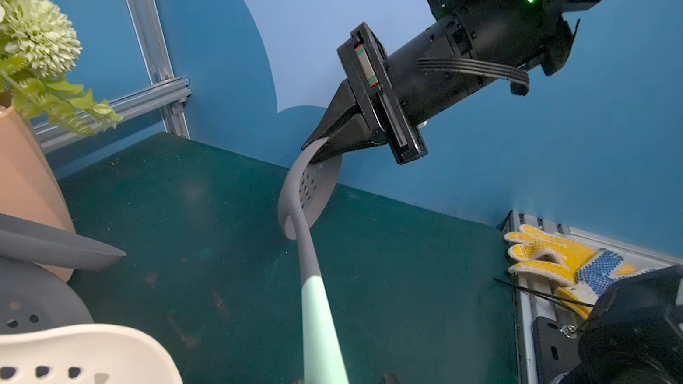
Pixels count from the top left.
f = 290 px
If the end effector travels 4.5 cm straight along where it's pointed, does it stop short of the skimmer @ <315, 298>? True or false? False.
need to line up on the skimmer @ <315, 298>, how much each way Needs 1.0 cm to the left and 1.0 cm up to point at the skimmer @ <315, 298>.
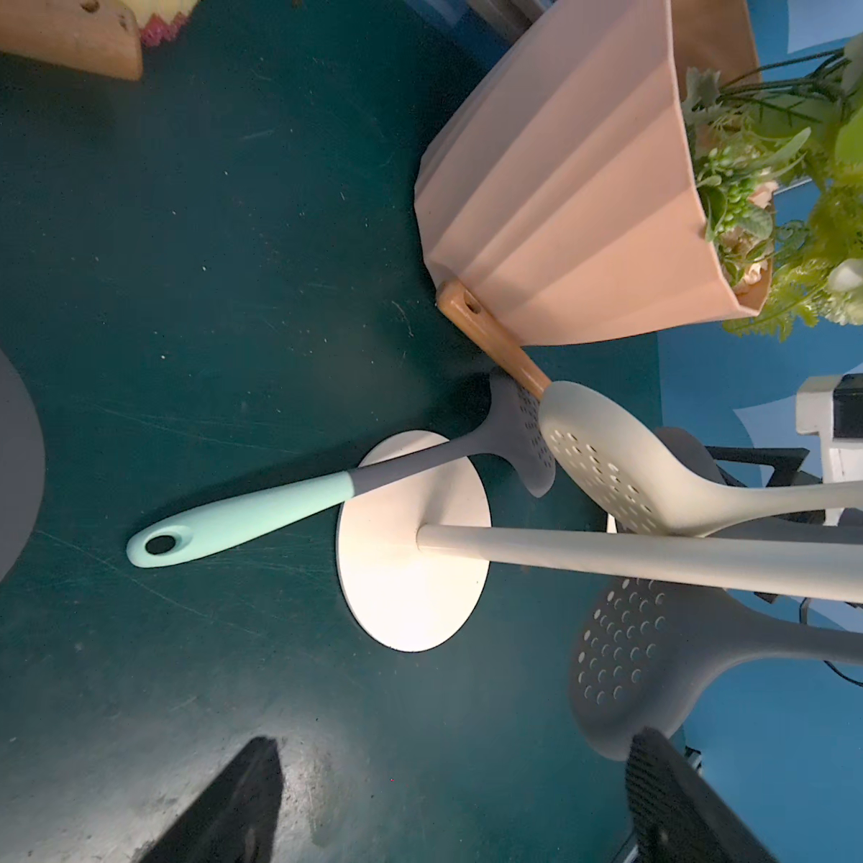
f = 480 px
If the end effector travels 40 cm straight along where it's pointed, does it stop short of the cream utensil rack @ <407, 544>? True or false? False.
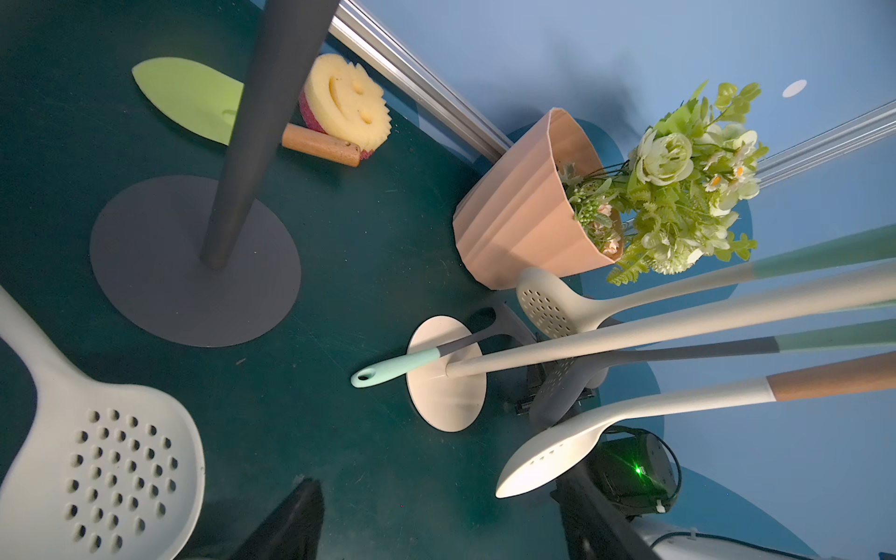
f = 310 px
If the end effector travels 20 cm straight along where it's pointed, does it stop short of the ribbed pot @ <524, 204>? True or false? True.
